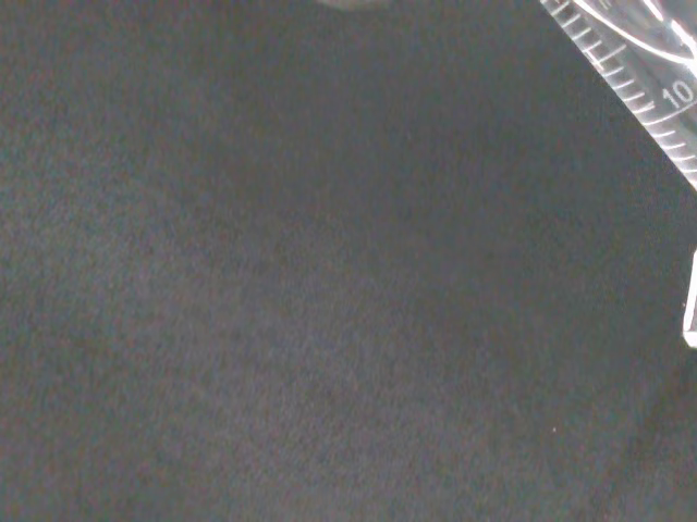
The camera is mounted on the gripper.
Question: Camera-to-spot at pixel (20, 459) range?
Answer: About 11.0 inches.

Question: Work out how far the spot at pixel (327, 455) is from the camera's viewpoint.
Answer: About 10.5 inches.

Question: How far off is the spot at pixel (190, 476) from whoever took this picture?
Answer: About 10.8 inches.

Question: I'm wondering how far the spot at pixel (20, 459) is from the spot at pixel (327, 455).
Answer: About 5.1 inches.

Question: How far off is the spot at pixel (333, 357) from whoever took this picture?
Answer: About 10.5 inches.

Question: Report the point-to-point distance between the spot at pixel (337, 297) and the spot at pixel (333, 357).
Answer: About 1.0 inches.

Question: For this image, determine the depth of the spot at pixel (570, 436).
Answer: About 10.2 inches.

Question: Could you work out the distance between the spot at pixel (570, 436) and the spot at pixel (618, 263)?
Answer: About 2.7 inches.

